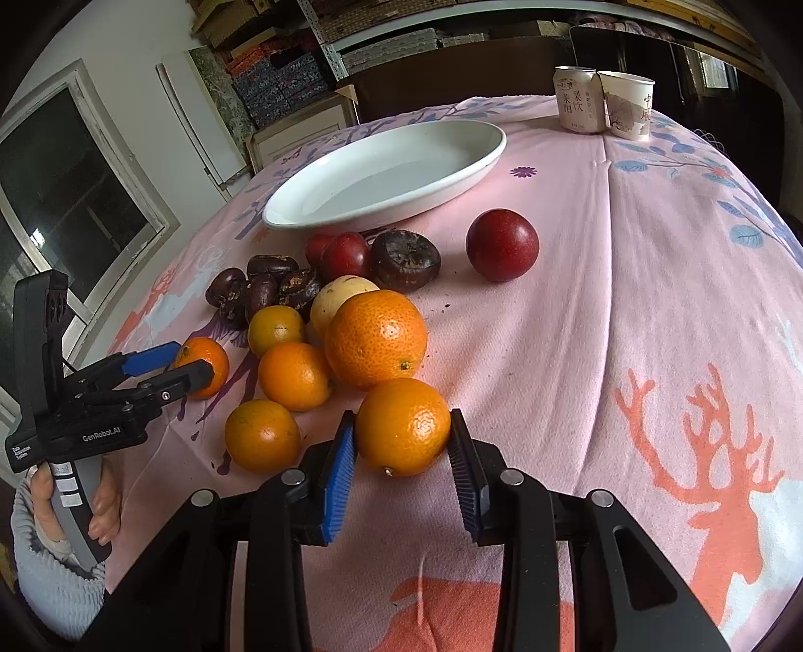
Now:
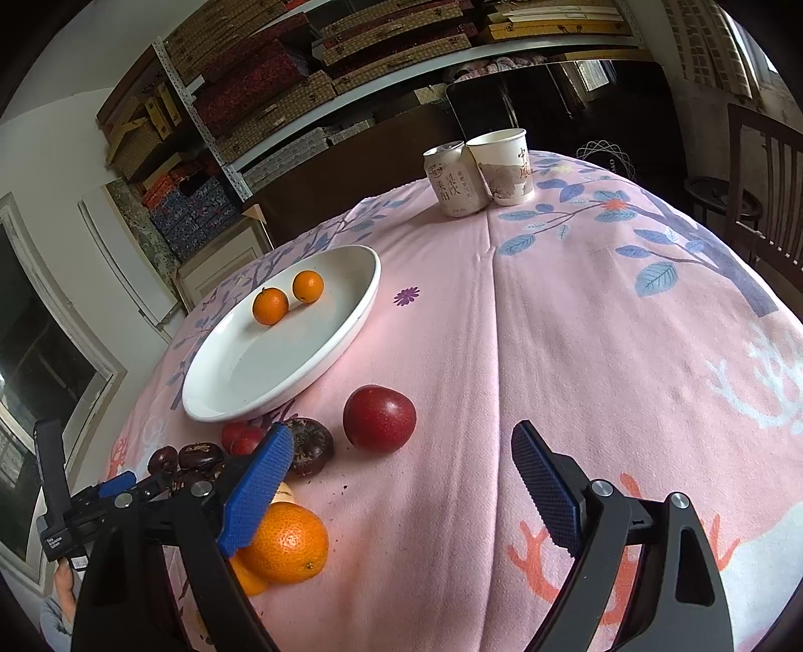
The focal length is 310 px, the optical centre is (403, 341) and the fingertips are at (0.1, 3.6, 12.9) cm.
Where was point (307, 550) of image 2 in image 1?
[409, 345]
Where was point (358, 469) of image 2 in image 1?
[465, 292]
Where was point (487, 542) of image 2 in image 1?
[596, 382]
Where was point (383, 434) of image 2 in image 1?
[509, 255]
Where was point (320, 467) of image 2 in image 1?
[425, 281]
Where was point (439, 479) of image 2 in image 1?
[553, 314]
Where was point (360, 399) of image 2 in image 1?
[491, 219]
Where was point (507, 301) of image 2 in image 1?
[621, 201]
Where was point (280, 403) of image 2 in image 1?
[379, 225]
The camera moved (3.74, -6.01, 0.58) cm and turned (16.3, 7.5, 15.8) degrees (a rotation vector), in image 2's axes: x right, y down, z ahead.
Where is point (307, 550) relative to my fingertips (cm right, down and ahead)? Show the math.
Same point in image 1: (409, 345)
Lens distortion: too large to triangulate
Depth ≈ 11.8 cm
Right of the camera ≈ -4.6 cm
Down from the camera ≈ 10.0 cm
From the fingertips = (right, down, depth) − fingertips = (-4.6, 10.0, 11.8) − (0.1, 3.6, 12.9) = (-4.7, 6.4, -1.1) cm
Between the fingers? no
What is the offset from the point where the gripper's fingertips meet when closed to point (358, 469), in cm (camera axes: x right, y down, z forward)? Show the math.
Same point in image 1: (465, 292)
Lens distortion: too large to triangulate
Depth ≈ 17.3 cm
Right of the camera ≈ -2.7 cm
Down from the camera ≈ 7.6 cm
From the fingertips = (right, down, depth) − fingertips = (-2.7, 7.6, 17.3) − (0.1, 3.6, 12.9) = (-2.8, 4.0, 4.4) cm
Between the fingers? no
